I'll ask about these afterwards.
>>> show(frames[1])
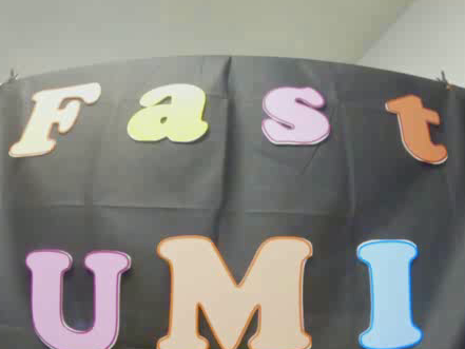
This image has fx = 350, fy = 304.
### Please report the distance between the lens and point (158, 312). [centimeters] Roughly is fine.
As far as I can tell, point (158, 312) is 69 centimeters from the camera.

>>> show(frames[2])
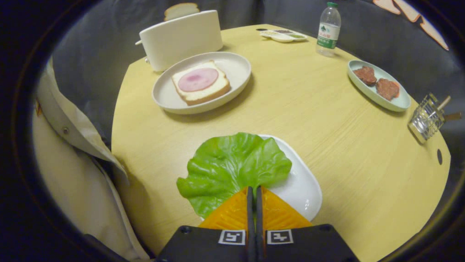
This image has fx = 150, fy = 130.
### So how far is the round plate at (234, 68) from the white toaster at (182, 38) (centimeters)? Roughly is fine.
The straight-line distance between the round plate at (234, 68) and the white toaster at (182, 38) is 19 centimeters.

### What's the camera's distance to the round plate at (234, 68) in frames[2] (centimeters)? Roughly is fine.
From the lens, the round plate at (234, 68) in frames[2] is about 30 centimeters away.

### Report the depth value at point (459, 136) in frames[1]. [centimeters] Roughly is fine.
The picture puts point (459, 136) in frames[1] at a depth of 94 centimeters.

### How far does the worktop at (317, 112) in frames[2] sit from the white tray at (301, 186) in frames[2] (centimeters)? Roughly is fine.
The estimated distance from the worktop at (317, 112) in frames[2] to the white tray at (301, 186) in frames[2] is 15 centimeters.

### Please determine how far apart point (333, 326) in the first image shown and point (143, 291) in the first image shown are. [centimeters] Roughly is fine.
Between point (333, 326) in the first image shown and point (143, 291) in the first image shown, the distance is 44 centimeters.

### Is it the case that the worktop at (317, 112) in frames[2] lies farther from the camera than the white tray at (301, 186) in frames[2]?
Yep.

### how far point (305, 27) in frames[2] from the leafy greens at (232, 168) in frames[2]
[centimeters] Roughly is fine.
distance from point (305, 27) in frames[2] to the leafy greens at (232, 168) in frames[2] is roughly 81 centimeters

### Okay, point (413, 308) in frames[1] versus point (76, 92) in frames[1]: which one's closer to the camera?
Point (413, 308) in frames[1] and point (76, 92) in frames[1] differ in depth, and the closer of them is point (413, 308) in frames[1].

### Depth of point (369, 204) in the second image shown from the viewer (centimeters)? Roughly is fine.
Point (369, 204) in the second image shown appears at a camera distance of 12 centimeters.

